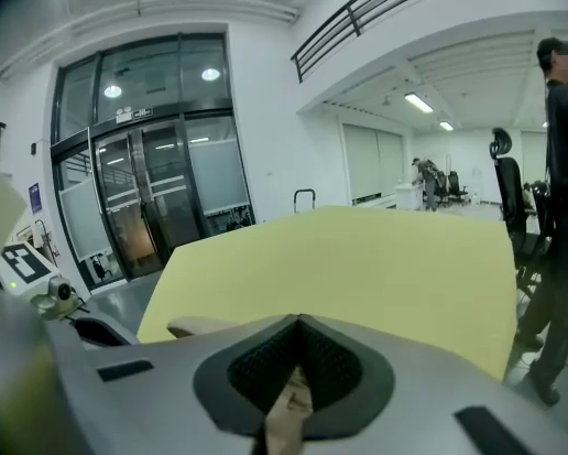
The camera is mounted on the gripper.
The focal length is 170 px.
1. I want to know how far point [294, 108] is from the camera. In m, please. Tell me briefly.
Point [294, 108] lies at roughly 2.981 m from the camera.
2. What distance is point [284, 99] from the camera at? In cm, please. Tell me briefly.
The distance between the lens and point [284, 99] is 286.4 cm.
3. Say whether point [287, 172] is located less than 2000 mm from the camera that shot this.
no
